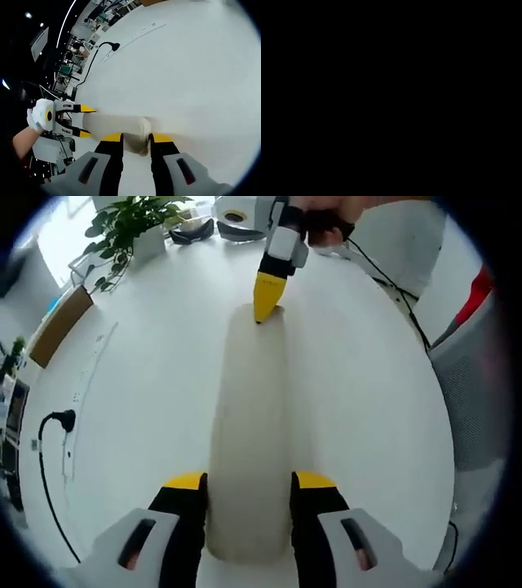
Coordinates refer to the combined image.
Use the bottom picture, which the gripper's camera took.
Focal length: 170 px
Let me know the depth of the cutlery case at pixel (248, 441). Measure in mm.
Estimated at 108 mm.
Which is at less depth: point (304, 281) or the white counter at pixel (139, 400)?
That would be the white counter at pixel (139, 400).
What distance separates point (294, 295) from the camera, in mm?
Somewhere near 228 mm.
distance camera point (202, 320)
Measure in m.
Roughly 0.209 m from the viewpoint.
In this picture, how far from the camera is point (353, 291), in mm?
241 mm or so.
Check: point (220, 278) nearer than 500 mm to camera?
yes
